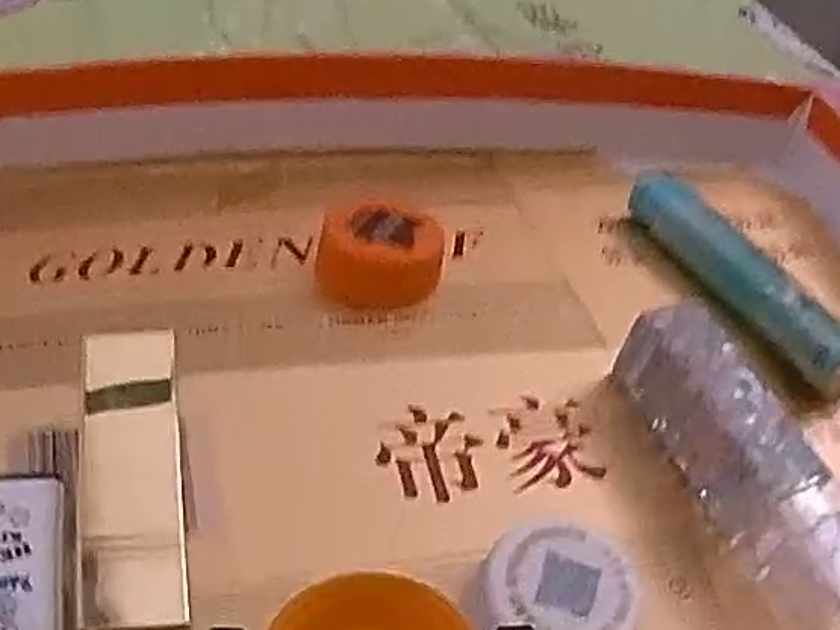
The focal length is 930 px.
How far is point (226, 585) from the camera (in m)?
0.163
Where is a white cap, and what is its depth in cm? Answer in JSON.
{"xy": [562, 592], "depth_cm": 15.7}
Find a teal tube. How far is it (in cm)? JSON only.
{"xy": [743, 282], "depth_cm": 22.7}
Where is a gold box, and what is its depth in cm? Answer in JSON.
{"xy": [133, 479], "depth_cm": 15.3}
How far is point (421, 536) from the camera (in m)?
0.175
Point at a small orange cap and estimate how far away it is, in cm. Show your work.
Pixel: (380, 252)
Opposite edges: (318, 244), (441, 274)
Size in the image = √((441 - 318)² + (274 - 244)²) = 127 px
Real size ≈ 2.9 cm
Depth = focal length × real size / size in the image = 930 × 2.9 / 127 = 21.2 cm
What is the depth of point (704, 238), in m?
0.237
